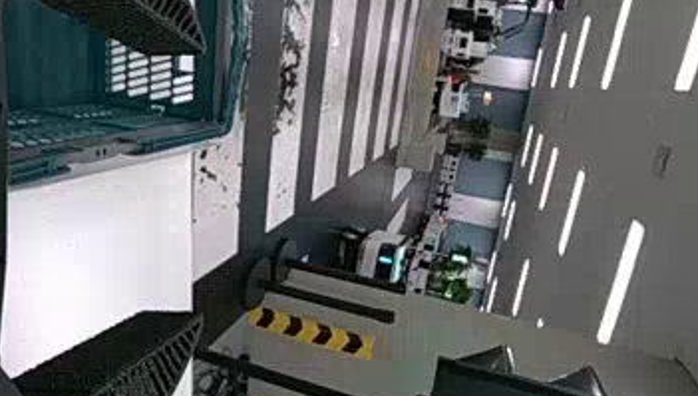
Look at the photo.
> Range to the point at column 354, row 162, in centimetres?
440.9cm
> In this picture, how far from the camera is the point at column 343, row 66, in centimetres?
343.5cm
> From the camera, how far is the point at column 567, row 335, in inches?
114.2in
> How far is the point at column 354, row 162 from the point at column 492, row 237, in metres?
11.176m
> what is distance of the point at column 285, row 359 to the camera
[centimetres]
269.0cm
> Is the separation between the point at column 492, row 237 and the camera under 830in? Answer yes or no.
yes
